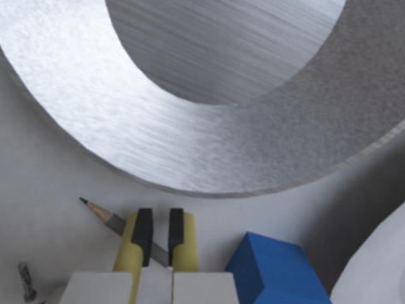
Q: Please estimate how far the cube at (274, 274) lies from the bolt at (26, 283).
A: About 0.158 m
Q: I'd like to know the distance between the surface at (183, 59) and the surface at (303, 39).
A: About 0.046 m
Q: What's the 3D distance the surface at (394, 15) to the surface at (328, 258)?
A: About 0.131 m
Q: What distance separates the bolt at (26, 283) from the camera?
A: About 0.141 m
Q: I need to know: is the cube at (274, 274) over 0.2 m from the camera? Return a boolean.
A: False
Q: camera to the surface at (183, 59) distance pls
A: About 0.091 m
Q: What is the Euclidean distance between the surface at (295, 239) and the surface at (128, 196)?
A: About 0.102 m
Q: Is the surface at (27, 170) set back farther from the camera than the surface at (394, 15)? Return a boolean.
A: True
